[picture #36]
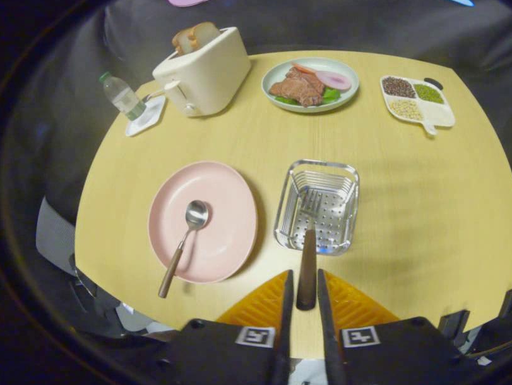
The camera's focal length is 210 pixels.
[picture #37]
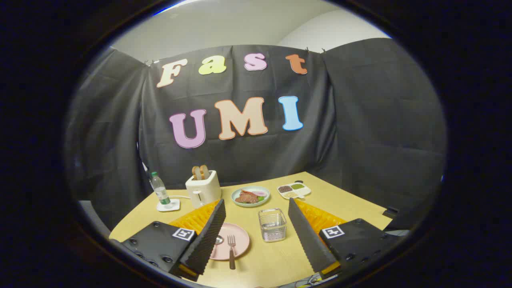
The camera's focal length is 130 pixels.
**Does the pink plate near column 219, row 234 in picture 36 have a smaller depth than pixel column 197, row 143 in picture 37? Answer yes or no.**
Yes.

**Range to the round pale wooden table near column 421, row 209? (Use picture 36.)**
23.8 cm.

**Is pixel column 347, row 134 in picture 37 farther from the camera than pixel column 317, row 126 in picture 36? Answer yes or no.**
Yes.

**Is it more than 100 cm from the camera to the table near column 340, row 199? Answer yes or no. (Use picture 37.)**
No.

